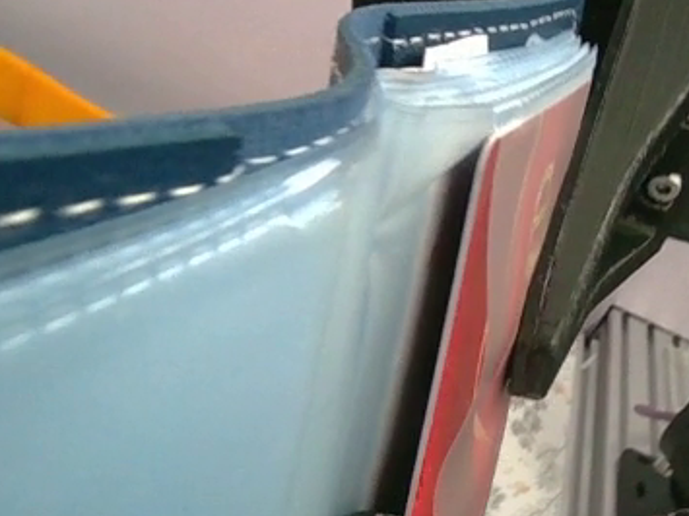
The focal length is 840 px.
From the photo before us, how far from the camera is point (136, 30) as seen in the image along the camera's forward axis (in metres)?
0.841

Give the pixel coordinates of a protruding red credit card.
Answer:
(492, 352)

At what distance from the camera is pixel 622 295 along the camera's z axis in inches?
32.69

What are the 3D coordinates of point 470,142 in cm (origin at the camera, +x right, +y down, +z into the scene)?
(1.2, -1.1, 7.8)

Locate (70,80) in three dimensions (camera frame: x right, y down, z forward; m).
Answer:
(-0.261, -0.174, 0.888)

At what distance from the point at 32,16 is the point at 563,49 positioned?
84.4 centimetres

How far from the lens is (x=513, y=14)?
10.4cm

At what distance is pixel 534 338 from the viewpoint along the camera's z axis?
119mm

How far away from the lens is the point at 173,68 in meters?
0.849

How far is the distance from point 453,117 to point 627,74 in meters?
0.071

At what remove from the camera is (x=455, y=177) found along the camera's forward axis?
78 millimetres

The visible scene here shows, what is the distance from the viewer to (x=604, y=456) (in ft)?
2.149

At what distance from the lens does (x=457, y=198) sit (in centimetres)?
8.0

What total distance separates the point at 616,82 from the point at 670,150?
30 millimetres

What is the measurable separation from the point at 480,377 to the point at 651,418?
0.667 m
